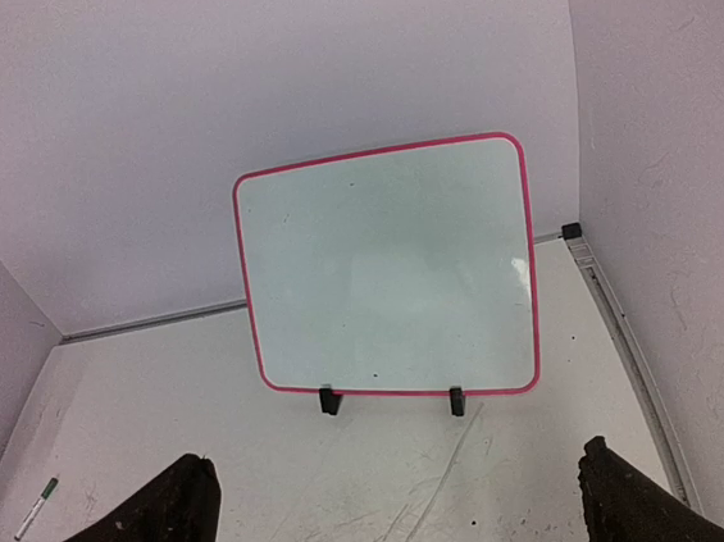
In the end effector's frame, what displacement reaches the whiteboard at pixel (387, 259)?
left: 0.8 centimeters, then down: 12.4 centimeters, then forward: 36.5 centimeters
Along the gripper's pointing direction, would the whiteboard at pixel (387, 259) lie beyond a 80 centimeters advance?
nope
